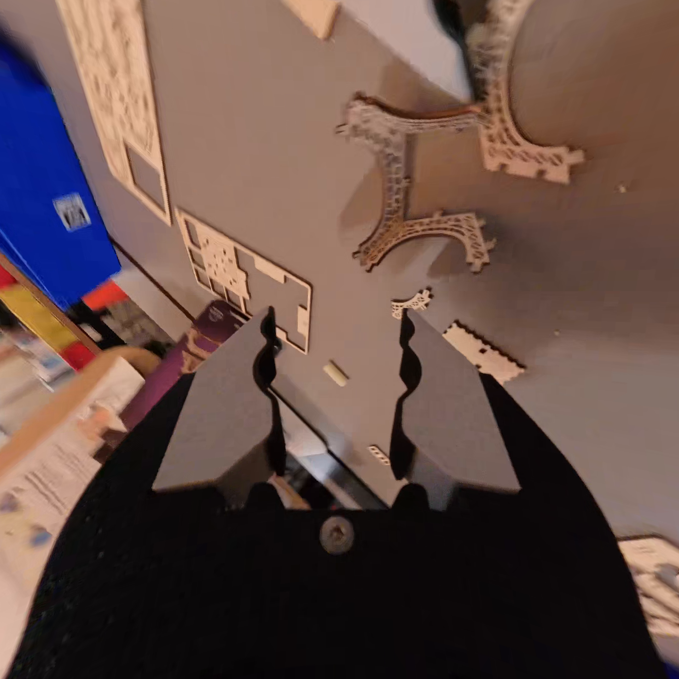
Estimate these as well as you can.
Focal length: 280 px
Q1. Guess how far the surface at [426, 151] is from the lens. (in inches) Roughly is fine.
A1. approximately 5 in

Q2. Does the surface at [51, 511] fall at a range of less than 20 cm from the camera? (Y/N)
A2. N

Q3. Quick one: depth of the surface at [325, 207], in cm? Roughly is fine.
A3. approximately 17 cm

